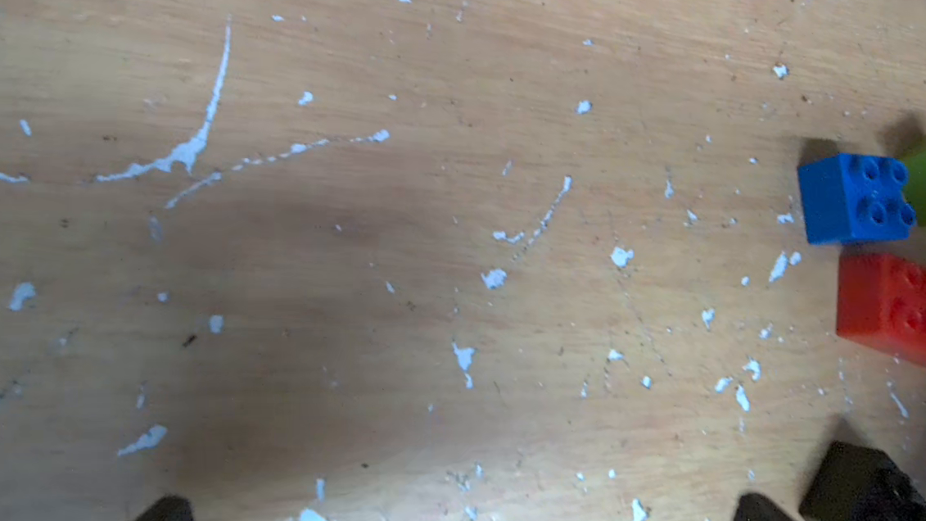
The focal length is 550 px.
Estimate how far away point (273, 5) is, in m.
0.173
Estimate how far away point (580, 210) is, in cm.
19.6
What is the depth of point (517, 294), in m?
0.183
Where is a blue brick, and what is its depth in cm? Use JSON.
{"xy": [854, 209], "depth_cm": 21.3}
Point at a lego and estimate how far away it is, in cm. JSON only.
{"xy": [903, 308], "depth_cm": 20.8}
